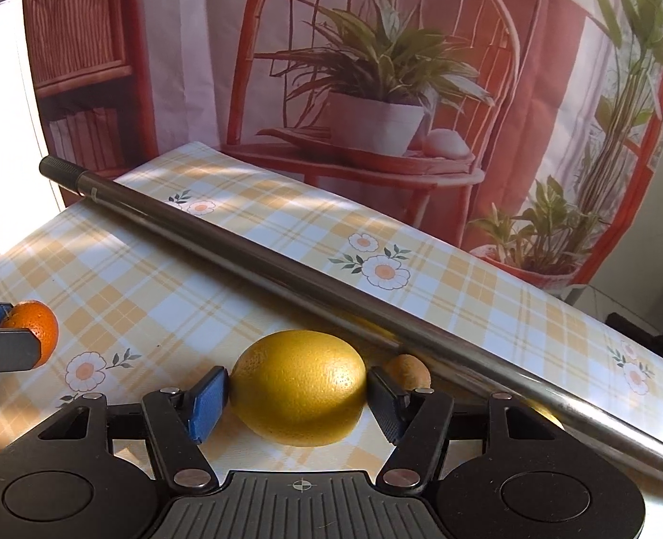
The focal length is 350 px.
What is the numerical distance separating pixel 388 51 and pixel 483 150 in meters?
0.232

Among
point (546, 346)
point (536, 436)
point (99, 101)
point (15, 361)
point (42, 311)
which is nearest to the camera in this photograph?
point (536, 436)

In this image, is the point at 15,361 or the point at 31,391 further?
the point at 31,391

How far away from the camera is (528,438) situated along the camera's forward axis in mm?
69

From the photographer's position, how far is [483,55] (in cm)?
41.4

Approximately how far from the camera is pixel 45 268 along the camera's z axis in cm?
23.5

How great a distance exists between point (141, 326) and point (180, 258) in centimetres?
7.1

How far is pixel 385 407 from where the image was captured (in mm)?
107

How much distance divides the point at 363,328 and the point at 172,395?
141 mm

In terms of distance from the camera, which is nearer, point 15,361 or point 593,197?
point 15,361

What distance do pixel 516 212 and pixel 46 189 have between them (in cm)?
129.4

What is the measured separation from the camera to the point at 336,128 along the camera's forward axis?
48.3 centimetres

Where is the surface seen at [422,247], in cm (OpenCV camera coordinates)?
(8.4, -2.1, 32.0)

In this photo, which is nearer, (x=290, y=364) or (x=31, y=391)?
(x=290, y=364)

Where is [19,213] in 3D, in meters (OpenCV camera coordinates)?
(-0.967, -0.198, 0.788)

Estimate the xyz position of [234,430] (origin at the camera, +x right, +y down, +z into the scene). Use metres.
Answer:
(-0.051, 0.086, 0.172)

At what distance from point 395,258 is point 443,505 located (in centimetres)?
25.9

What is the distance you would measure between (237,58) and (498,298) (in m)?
0.417

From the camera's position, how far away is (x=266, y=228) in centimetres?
30.8

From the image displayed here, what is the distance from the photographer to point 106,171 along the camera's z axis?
459 mm

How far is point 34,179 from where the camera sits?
0.795m

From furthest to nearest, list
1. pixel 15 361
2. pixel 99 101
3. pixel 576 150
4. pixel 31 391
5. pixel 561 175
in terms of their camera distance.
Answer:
1. pixel 561 175
2. pixel 576 150
3. pixel 99 101
4. pixel 31 391
5. pixel 15 361

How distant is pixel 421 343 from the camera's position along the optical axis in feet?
0.664
